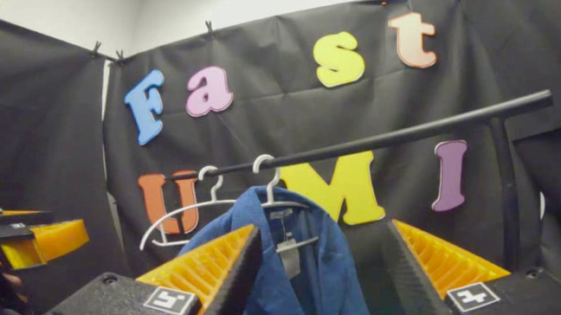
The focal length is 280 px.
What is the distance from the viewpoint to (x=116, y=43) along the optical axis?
1.79 m

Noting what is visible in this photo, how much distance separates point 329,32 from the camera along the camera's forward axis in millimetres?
993

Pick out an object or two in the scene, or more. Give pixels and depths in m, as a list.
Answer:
- garment (290, 308): 0.380 m

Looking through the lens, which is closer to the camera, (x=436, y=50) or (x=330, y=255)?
(x=330, y=255)

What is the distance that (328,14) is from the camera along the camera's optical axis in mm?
1010

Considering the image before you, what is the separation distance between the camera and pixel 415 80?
0.89 meters

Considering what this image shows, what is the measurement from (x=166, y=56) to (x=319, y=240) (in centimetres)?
110.5

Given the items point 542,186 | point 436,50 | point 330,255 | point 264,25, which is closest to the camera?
point 330,255

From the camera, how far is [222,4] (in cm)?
174.0

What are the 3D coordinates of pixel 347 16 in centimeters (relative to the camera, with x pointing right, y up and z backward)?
(27.1, 66.8, -99.1)

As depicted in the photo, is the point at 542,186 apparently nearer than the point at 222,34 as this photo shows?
Yes

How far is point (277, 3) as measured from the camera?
1.61 meters

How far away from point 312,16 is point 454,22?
64.0 cm

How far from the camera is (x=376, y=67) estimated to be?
0.93 metres

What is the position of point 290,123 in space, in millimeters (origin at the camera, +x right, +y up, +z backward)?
(34, 137, -972)

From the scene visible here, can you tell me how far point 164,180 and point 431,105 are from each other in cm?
107.8

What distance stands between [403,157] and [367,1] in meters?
0.79

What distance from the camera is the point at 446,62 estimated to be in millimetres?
880
